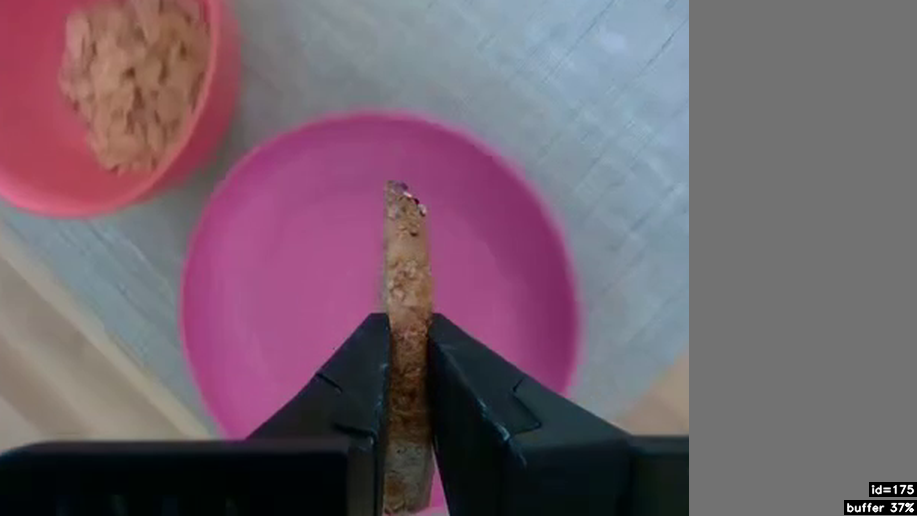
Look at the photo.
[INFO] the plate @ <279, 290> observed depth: 10.5 inches.
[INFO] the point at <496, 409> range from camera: 2.5 inches.
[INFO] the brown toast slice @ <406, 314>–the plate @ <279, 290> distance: 6.8 inches.
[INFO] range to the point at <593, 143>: 8.9 inches.
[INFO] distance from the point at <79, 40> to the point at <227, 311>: 6.4 inches.
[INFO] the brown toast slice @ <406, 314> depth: 3.9 inches.
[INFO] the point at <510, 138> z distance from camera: 9.3 inches.
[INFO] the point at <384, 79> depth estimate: 9.8 inches.
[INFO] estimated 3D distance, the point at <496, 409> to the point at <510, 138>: 7.8 inches.
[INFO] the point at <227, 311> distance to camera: 10.5 inches.
